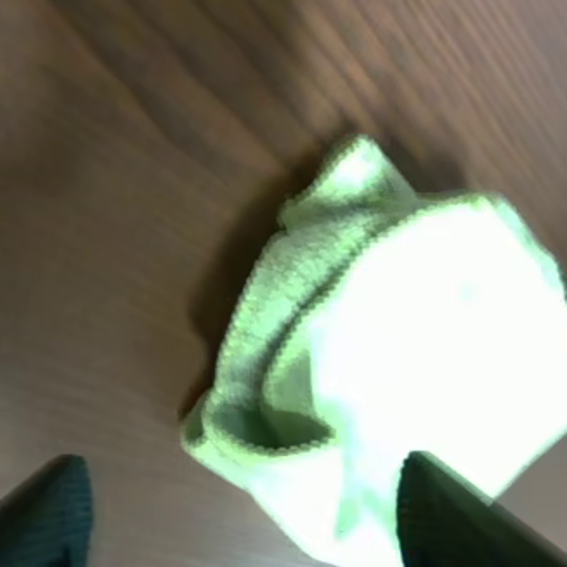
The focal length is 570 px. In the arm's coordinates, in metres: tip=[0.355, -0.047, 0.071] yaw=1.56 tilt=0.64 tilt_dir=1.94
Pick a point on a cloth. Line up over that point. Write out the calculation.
Cloth: pixel (411, 375)
Going straight down, the gripper lands at: (66, 340)
Gap right in the image ≈ 0.102 m
Gap up in the image ≈ -0.019 m
Image right, in the arm's axes = (cos(yaw), sin(yaw)) = (cos(1.56), sin(1.56)) = (0.011, 1.000)
Image up, in the arm's axes = (-sin(yaw), cos(yaw)) = (-1.000, 0.011)
Move = gap right × image right + gap up × image up = 0.102 × (0.011, 1.000) + (-0.019) × (-1.000, 0.011) = (0.020, 0.102) m
Goal = tip + move = (0.355, -0.047) + (0.020, 0.102) = (0.375, 0.055) m
Length of the move = √(0.020² + 0.102²) = 0.104 m
Already lined up (within 0.02 m)? 0.104 ≥ 0.02, so no
